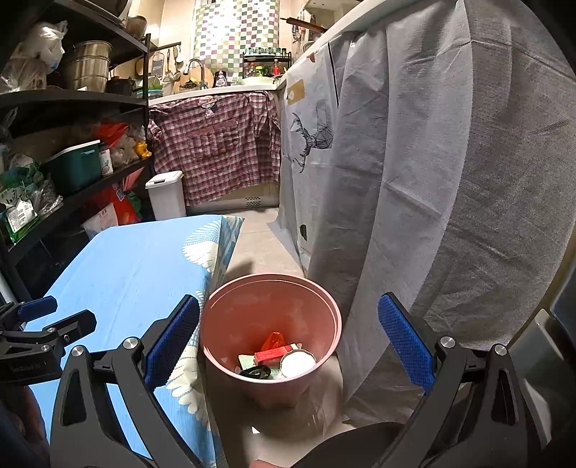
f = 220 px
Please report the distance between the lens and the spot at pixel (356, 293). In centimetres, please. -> Approx. 43.9 cm
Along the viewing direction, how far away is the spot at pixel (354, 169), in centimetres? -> Approx. 36.5 cm
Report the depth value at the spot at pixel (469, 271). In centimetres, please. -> Approx. 15.7 cm
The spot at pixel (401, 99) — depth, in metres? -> Approx. 0.227 m
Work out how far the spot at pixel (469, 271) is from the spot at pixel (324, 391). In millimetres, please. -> Approx. 479 mm
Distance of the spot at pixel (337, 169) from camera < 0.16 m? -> No
